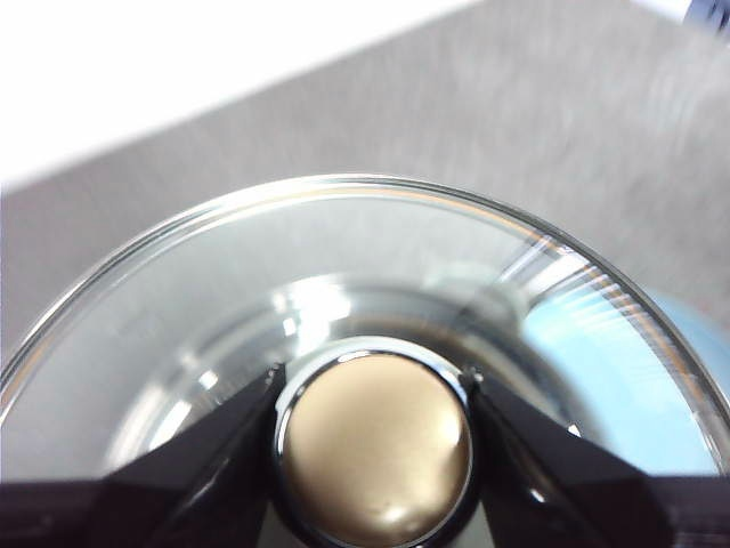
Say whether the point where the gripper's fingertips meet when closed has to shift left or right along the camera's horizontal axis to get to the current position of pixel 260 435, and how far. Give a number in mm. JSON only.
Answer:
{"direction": "left", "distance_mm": 23}

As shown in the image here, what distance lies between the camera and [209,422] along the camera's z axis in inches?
3.85

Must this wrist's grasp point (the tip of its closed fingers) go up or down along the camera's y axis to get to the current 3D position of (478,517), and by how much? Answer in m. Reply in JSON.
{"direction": "down", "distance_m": 0.027}

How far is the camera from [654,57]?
729mm

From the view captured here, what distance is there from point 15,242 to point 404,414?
54.3cm

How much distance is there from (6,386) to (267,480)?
0.10m

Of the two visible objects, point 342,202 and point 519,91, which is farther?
point 519,91

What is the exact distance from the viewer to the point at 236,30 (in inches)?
23.58

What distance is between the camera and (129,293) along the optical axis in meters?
0.17

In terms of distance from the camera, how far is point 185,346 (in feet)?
0.60

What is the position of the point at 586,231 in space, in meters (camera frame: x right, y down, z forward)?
(0.216, -0.044, 0.526)

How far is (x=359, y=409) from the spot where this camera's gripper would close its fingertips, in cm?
3.2

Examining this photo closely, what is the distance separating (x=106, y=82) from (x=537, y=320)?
54.1 centimetres

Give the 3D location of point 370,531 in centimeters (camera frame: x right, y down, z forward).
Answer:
(-0.1, 4.5, 9.1)

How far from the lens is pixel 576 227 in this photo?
529 mm

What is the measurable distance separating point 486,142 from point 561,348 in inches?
18.74

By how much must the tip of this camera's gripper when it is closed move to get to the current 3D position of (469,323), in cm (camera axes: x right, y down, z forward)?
(3.4, -0.9, 5.2)

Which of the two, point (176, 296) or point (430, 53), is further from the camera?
point (430, 53)

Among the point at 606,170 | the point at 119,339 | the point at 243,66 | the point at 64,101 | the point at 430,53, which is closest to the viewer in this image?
the point at 119,339

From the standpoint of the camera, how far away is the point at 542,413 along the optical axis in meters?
0.10

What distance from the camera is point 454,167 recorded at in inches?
22.94

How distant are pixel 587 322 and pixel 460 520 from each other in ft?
0.33

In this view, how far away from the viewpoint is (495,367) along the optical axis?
0.18 m

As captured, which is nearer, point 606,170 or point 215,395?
point 215,395

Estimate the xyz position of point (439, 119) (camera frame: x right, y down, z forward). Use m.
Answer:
(0.081, -0.191, 0.636)

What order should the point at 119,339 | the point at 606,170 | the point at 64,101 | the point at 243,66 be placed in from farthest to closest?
the point at 243,66, the point at 606,170, the point at 64,101, the point at 119,339

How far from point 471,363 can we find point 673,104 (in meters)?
0.64
